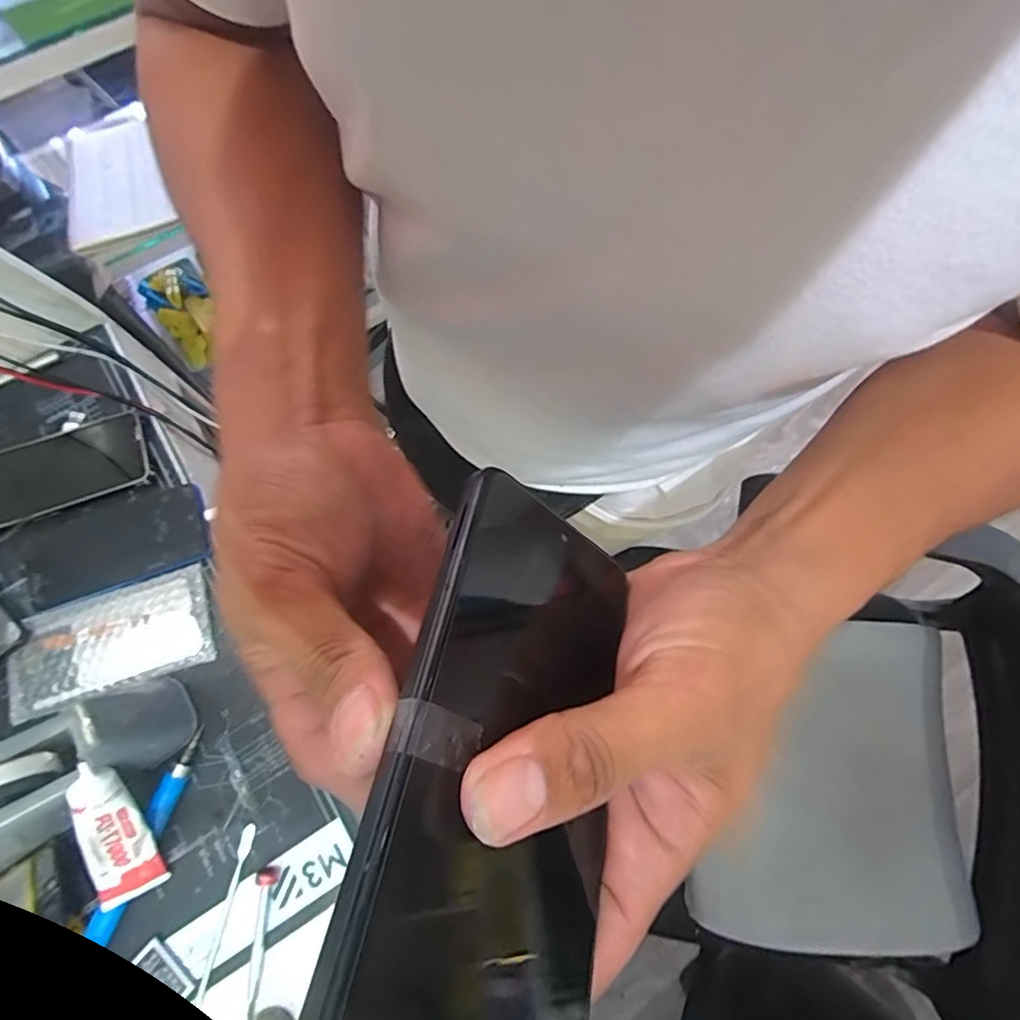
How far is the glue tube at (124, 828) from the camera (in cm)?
43.4
